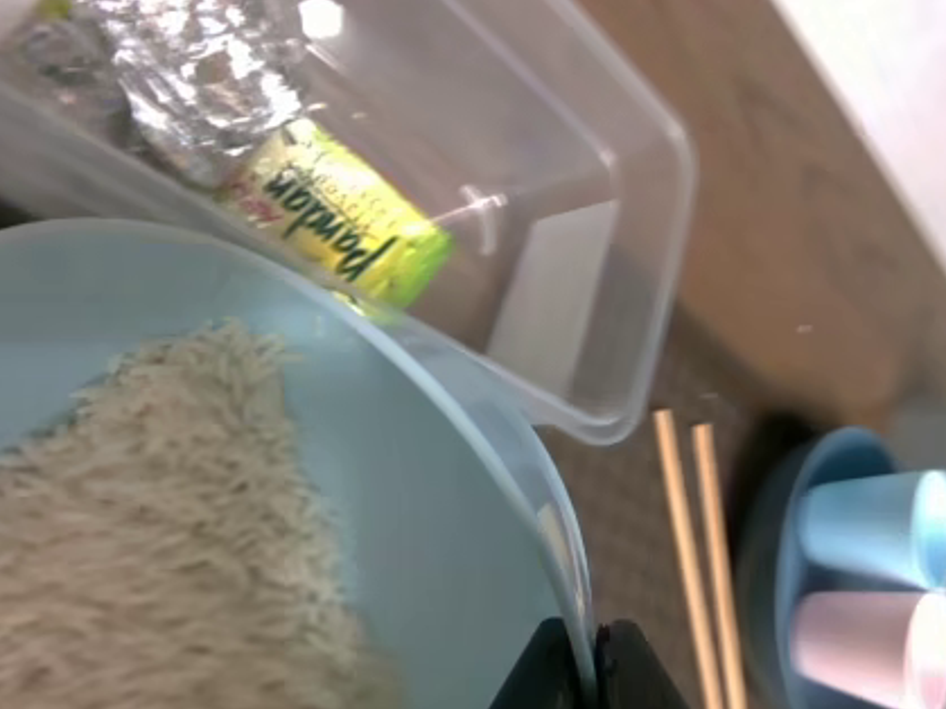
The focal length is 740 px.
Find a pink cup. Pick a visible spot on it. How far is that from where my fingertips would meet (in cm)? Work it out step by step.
Where the fingertips would meet: at (572, 658), depth ≈ 9.5 cm
Pink cup: at (872, 637), depth ≈ 44.0 cm
Ahead = object depth − fingertip depth = 44.0 − 9.5 = 34.5 cm
Right of the fingertips ≈ 17.7 cm
Down from the fingertips ≈ 11.0 cm
Straight-line distance = √(ahead² + right² + down²) = √(34.5² + 17.7² + 11.0²) = 40.3 cm
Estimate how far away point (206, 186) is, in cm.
22.8
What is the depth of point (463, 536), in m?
0.135
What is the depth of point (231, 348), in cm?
13.3
